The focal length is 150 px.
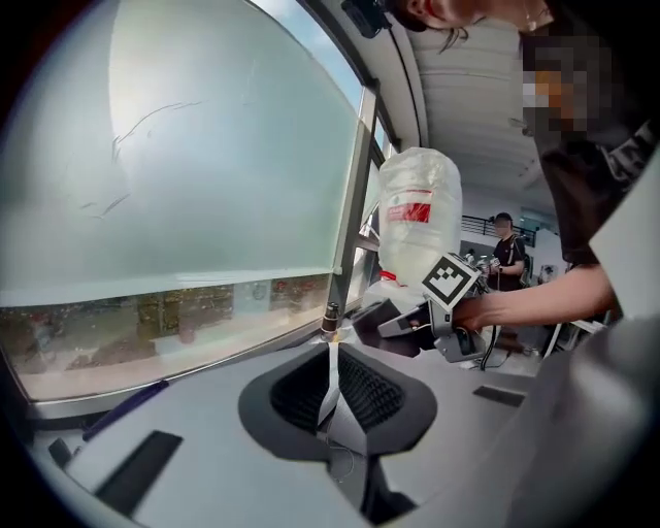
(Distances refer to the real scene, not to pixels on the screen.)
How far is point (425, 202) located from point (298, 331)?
0.886 meters

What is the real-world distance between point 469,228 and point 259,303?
6.558 metres

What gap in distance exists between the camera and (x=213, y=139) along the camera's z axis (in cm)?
33.6

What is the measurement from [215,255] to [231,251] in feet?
0.204

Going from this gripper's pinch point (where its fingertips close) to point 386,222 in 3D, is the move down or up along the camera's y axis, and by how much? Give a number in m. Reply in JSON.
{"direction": "up", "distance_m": 0.204}

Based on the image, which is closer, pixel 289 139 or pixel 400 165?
pixel 400 165

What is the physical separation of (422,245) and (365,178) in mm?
808

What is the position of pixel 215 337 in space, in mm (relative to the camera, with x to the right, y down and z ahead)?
(-494, 303, 534)

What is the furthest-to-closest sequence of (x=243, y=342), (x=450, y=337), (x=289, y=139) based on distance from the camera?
(x=243, y=342) > (x=289, y=139) > (x=450, y=337)

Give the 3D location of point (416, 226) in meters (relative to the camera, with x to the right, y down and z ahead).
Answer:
(0.247, -0.117, 0.420)

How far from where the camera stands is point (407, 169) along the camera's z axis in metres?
0.425

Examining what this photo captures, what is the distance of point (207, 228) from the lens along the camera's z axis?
41.3 centimetres

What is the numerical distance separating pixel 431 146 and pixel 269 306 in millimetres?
3091

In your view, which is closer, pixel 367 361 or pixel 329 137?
pixel 367 361

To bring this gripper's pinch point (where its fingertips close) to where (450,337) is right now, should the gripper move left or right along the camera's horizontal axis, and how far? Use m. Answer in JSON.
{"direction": "right", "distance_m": 0.170}

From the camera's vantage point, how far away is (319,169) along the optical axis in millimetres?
774

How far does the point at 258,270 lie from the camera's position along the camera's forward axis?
61.7cm

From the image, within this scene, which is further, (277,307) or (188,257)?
(277,307)

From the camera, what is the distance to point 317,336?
94.4 centimetres

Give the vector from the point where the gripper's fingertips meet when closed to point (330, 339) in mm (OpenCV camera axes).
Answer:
(-18, 407, 808)

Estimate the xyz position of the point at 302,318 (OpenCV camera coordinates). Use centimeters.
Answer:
(-20.2, 35.9, 103.3)

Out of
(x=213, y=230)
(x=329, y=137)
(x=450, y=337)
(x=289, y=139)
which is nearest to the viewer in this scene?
(x=450, y=337)

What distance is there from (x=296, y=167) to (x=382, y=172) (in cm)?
39.2

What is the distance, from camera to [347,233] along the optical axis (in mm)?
1049

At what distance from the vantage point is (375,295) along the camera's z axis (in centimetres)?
45.4

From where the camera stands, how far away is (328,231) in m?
0.980

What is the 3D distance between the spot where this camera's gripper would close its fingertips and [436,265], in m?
0.184
